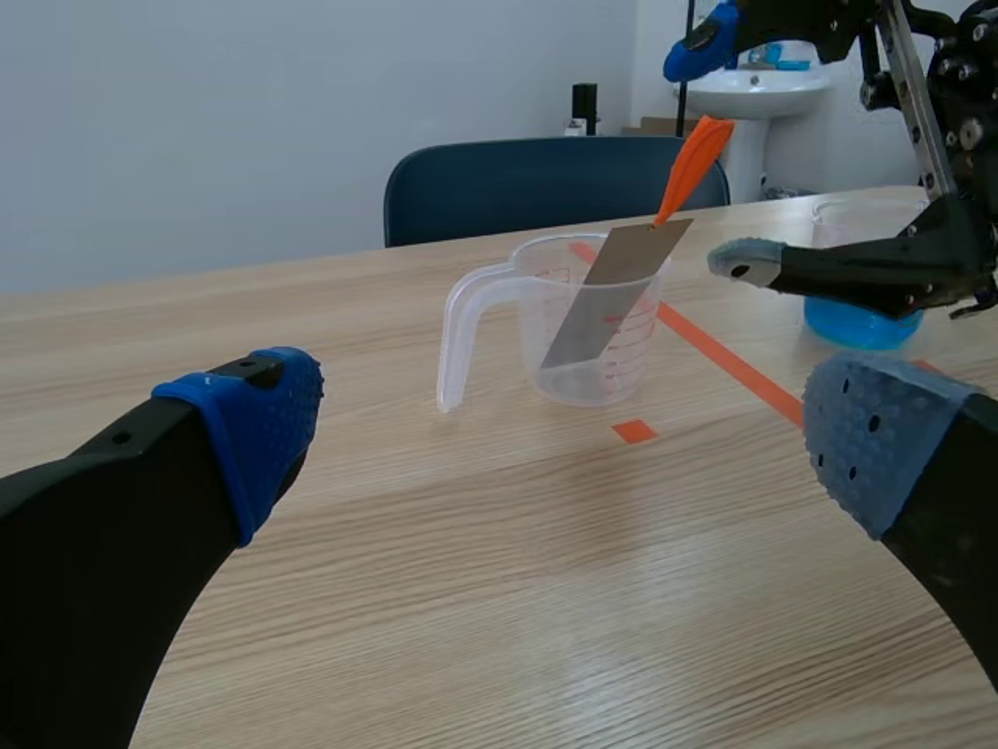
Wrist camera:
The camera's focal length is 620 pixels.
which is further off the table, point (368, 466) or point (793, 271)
point (793, 271)

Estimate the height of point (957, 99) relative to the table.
7.1 inches

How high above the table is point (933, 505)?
6.0 inches

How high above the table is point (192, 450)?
6.3 inches

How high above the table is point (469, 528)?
0.0 inches

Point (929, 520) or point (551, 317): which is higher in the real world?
point (929, 520)

